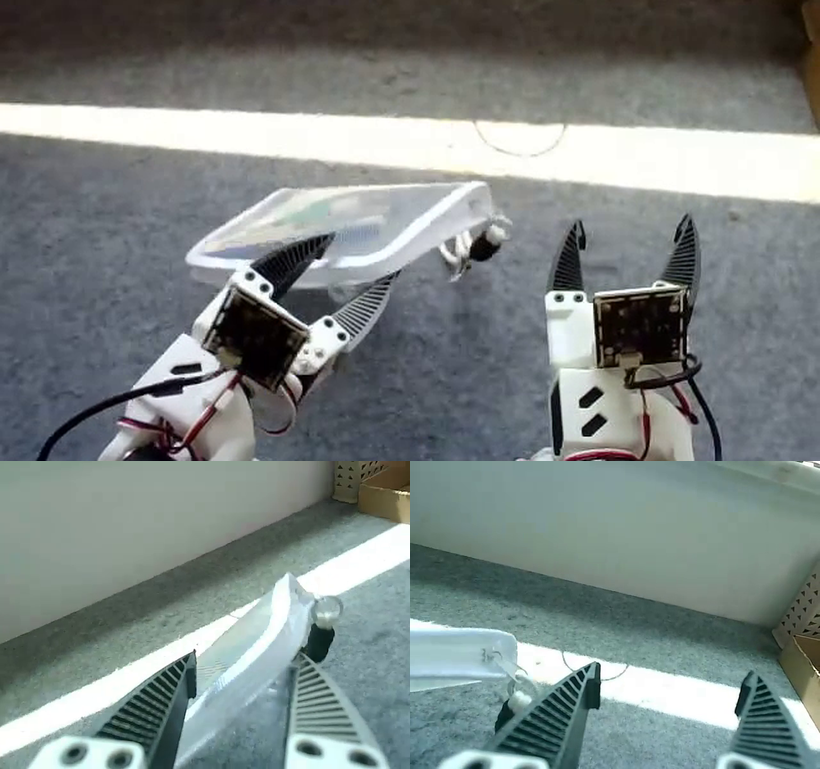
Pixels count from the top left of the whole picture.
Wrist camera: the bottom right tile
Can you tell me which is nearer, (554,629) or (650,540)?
(554,629)

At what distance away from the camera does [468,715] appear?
273mm

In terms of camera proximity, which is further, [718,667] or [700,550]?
[700,550]

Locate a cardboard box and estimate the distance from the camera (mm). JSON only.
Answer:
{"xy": [804, 666], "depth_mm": 407}

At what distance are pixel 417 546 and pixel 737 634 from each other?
1.853ft

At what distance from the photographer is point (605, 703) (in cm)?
31.9

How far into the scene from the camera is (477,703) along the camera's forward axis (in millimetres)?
285

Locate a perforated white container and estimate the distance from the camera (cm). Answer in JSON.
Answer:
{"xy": [802, 612], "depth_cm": 47.7}

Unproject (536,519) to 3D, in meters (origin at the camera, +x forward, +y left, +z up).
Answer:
(0.457, 0.135, 0.152)

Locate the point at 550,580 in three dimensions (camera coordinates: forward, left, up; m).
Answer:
(0.500, 0.124, 0.060)

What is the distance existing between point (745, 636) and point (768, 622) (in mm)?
76

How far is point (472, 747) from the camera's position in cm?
25.0

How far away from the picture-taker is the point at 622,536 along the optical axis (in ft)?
1.532

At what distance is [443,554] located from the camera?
48.5cm

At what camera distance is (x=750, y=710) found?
0.301ft

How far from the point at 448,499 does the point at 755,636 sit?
0.551 m

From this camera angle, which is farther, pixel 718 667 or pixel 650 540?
pixel 650 540

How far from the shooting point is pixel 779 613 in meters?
0.529

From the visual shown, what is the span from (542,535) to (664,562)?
0.678ft
